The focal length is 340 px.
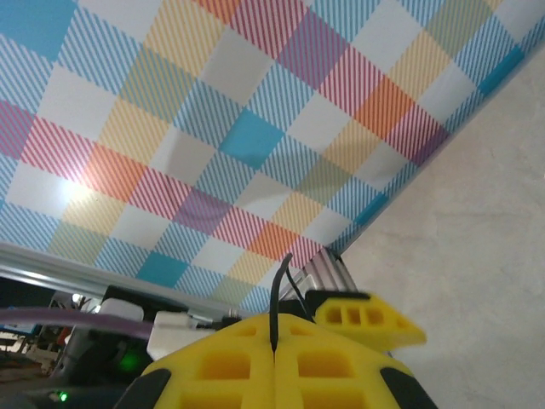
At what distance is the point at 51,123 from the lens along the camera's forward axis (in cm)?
51.0

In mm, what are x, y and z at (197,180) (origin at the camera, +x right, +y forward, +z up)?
(-129, 612, 47)

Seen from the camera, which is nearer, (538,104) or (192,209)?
(538,104)

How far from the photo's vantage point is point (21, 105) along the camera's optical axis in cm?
48.7

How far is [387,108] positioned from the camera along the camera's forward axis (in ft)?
1.98

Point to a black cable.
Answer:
(273, 307)

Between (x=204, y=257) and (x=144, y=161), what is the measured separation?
253 millimetres

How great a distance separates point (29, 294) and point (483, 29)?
1.03 m

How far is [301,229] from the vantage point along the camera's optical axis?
28.74 inches

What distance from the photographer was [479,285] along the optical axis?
469 millimetres

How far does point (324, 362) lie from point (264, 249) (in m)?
0.67

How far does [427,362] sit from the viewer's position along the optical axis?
485mm

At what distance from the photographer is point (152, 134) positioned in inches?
21.58

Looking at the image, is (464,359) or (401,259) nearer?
(464,359)

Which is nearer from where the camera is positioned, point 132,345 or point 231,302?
point 132,345

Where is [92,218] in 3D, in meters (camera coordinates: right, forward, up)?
(-0.325, 0.615, -0.024)

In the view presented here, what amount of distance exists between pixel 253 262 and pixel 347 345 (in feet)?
2.29

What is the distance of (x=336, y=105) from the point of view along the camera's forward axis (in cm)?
58.0
